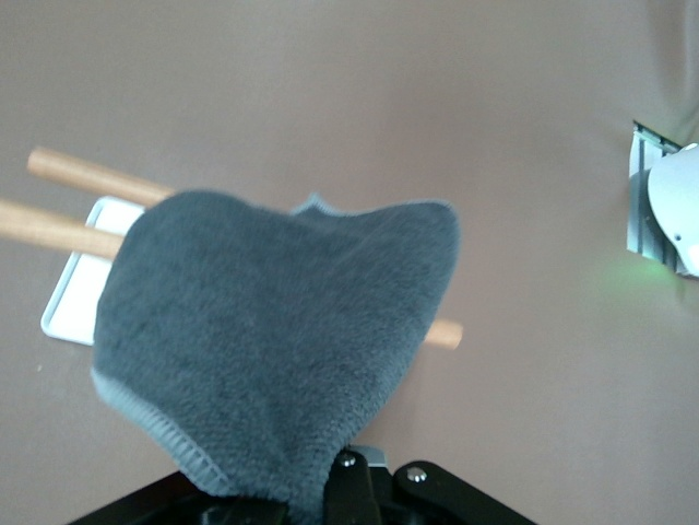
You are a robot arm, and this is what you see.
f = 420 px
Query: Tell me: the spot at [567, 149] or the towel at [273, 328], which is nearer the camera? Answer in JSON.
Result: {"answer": "towel at [273, 328]"}
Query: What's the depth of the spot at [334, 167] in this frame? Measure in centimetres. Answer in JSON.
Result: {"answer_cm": 38.8}
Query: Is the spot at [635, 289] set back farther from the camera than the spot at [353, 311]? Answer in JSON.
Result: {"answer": true}
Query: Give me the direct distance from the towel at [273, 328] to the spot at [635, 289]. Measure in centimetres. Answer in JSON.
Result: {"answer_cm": 48.0}
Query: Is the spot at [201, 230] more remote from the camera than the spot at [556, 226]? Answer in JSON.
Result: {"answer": false}
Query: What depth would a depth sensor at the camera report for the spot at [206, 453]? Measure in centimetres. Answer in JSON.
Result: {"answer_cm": 10.3}
